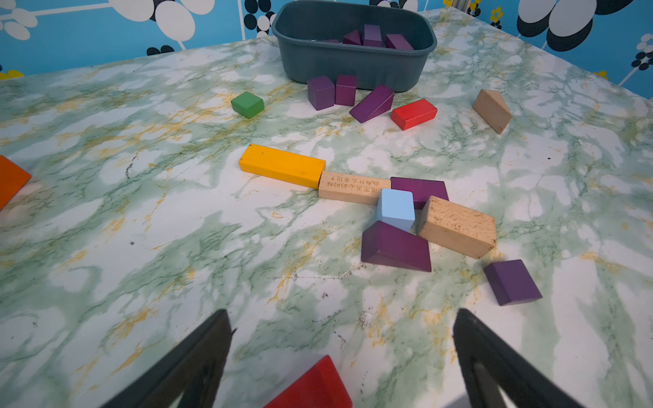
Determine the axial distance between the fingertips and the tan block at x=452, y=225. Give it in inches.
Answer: ~4.1 in.
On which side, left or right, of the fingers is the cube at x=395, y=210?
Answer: Right.
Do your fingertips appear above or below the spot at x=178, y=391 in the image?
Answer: Above.
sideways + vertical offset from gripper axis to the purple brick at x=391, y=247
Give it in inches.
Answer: 1.8 in to the right, 1.6 in down.
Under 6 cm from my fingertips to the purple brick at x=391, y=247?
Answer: No.
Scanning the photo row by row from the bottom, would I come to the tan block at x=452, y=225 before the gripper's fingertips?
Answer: No.
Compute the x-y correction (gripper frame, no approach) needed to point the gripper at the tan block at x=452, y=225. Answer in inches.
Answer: 4.0 in to the right, 1.1 in down.
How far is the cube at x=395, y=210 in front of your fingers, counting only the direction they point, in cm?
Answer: ~11.5 cm.
